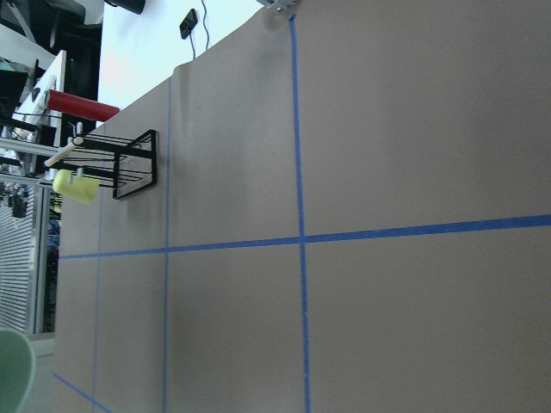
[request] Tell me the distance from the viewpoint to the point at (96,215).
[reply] ~1150 millimeters.
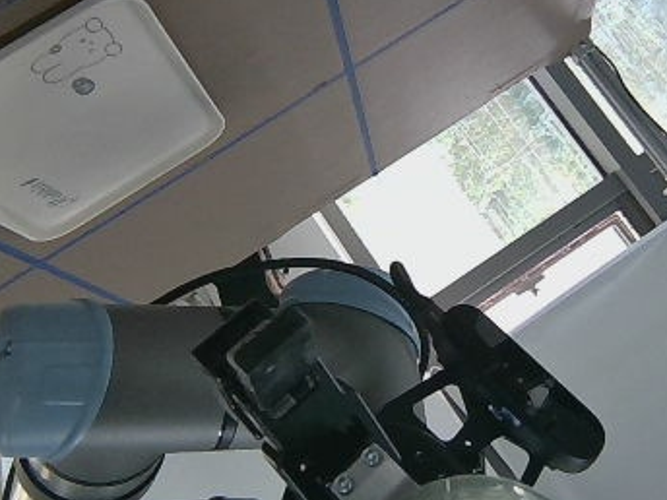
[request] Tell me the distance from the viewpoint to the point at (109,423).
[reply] ~448 millimeters.
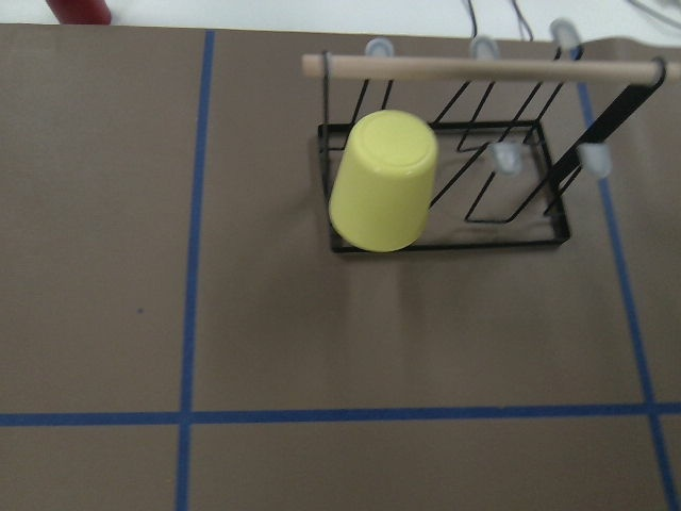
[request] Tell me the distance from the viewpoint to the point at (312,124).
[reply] ~507 millimeters.
